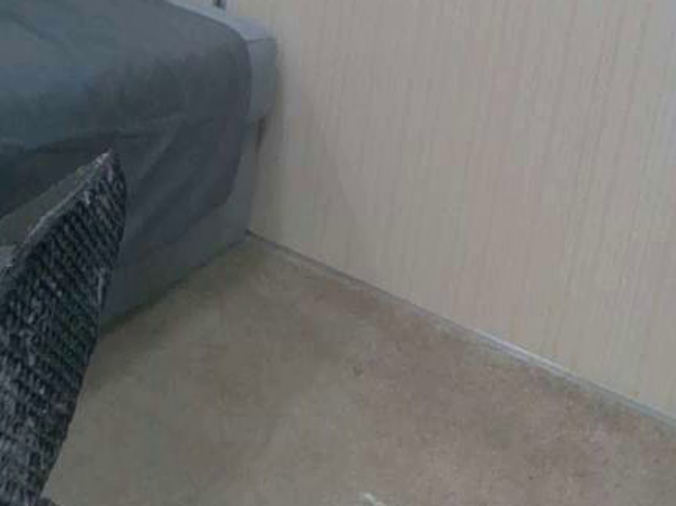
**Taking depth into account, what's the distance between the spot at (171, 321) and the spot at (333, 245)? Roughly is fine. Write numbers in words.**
fourteen inches

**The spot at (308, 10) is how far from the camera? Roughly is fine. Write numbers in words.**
fifty-one inches

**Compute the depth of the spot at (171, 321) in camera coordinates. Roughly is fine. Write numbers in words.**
forty-five inches

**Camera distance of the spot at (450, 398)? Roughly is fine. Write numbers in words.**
forty-five inches

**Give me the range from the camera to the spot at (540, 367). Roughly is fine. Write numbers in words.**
fifty inches

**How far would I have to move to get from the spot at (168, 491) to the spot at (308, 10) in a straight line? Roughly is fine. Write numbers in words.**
twenty-six inches

